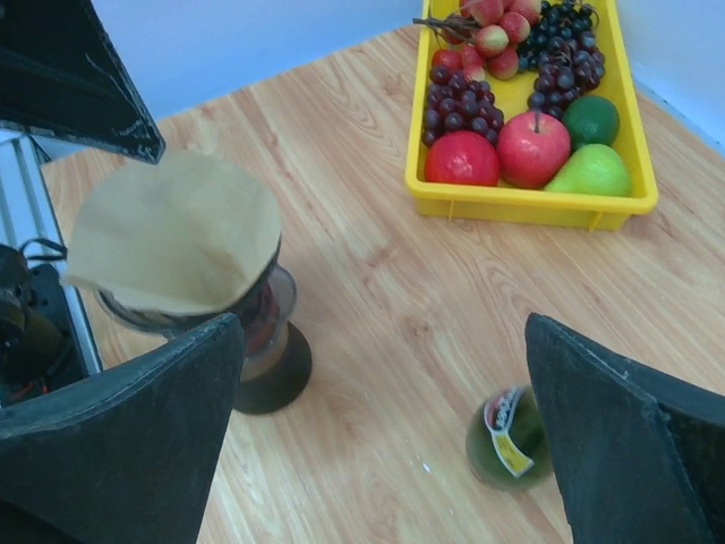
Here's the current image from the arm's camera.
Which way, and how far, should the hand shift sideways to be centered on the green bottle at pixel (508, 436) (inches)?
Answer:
3.1 inches right
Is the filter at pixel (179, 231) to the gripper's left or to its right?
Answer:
left
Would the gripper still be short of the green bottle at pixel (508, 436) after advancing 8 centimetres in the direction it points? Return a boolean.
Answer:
false
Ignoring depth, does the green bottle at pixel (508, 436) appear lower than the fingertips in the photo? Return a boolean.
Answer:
true
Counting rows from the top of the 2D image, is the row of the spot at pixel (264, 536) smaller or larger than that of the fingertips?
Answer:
larger
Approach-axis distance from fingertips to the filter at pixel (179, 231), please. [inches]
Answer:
4.1 inches
